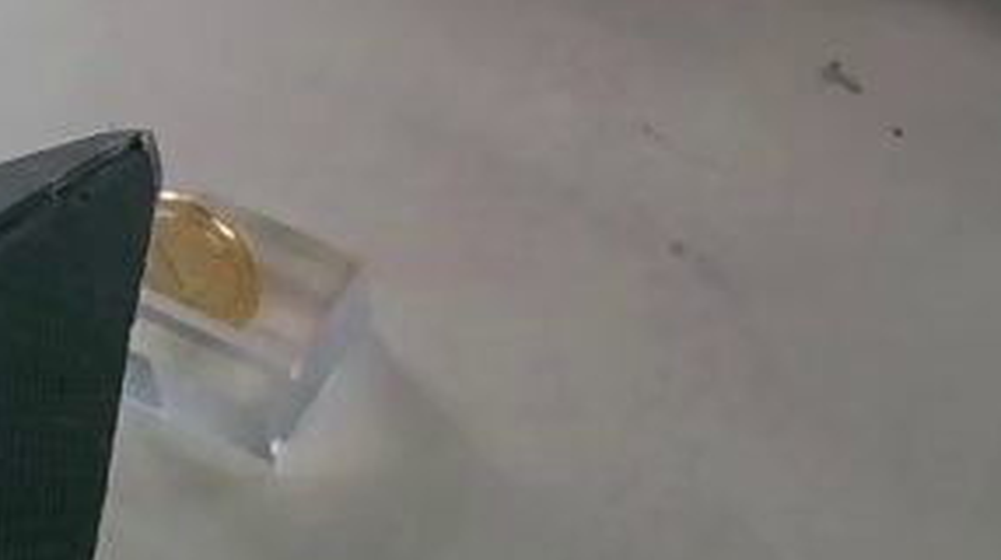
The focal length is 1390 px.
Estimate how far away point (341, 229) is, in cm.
22.0
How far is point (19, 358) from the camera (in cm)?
7.5
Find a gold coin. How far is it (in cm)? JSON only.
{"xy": [201, 260], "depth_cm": 19.4}
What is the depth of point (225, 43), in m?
0.25
